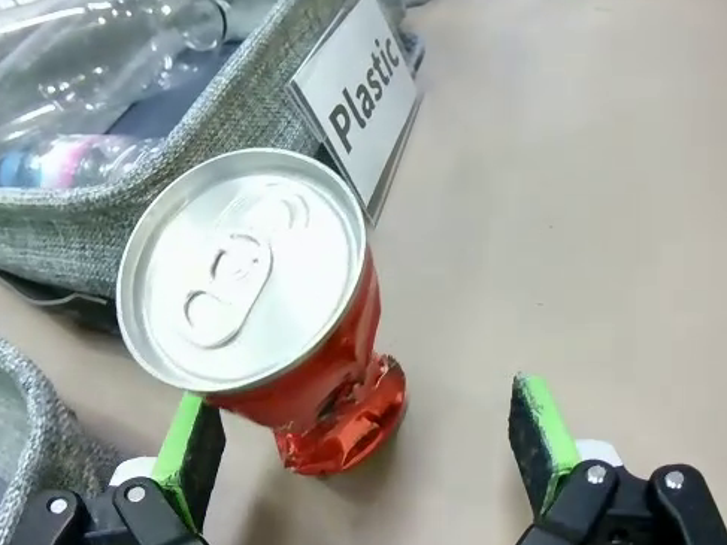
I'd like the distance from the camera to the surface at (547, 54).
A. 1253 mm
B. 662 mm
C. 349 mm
C
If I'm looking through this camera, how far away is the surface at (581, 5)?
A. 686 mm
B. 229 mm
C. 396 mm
C
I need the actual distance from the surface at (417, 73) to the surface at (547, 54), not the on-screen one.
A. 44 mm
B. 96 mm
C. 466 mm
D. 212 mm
B
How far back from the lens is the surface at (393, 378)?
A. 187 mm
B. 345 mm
A
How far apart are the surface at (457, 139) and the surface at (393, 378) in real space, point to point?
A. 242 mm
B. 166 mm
B
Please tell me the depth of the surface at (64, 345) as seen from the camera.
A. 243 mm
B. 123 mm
A
